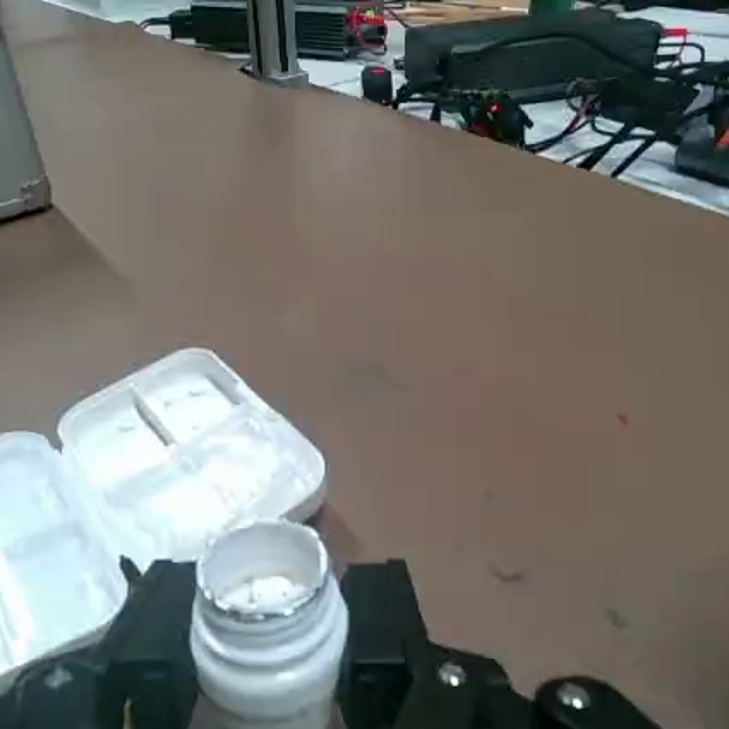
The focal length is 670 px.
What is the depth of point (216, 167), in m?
0.547
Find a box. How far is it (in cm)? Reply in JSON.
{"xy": [40, 515], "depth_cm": 24.0}
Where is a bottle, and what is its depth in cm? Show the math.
Location: (265, 626)
Edge pixels: (192, 654), (342, 654)
Size in the image = 342 - 192 = 150 px
True size ≈ 2.6 cm
Distance from the camera = focal length · true size / size in the image = 670 · 2.6 / 150 = 11.6 cm
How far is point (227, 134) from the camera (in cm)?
60.8
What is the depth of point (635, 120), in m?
0.589
